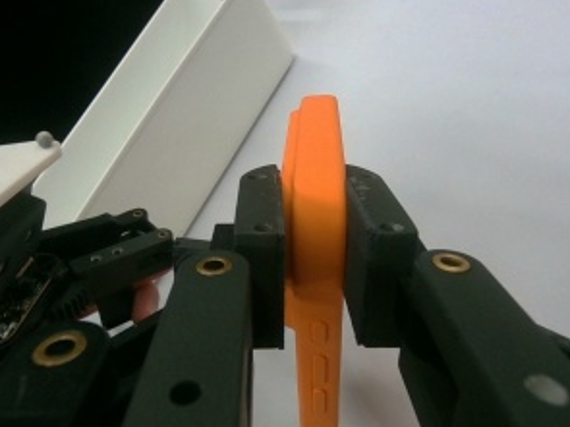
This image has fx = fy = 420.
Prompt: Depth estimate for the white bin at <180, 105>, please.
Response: The depth is 12.5in.

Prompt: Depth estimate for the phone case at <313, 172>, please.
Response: The depth is 3.6in.

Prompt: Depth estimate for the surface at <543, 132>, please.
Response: The depth is 9.4in.

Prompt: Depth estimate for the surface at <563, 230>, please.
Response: The depth is 8.3in.

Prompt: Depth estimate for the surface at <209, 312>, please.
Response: The depth is 2.4in.

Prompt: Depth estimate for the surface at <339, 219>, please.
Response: The depth is 3.5in.

